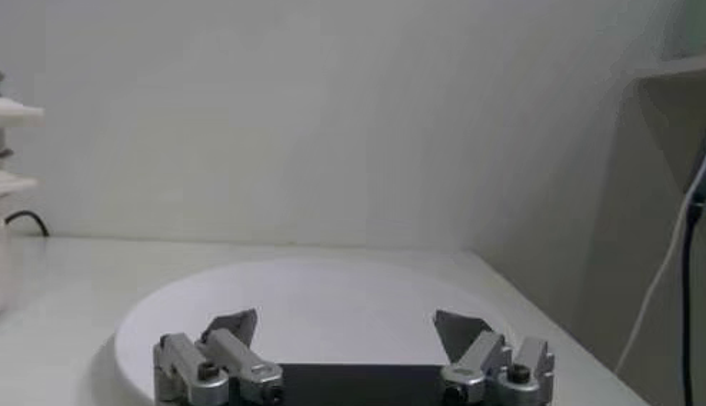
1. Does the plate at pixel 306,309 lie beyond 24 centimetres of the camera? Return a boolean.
True
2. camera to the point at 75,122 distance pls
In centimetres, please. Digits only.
65.0
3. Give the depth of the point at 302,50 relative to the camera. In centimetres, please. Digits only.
65.3
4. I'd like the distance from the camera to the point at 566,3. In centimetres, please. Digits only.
66.8
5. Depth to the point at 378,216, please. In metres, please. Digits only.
0.714
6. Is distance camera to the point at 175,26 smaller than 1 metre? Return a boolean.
True
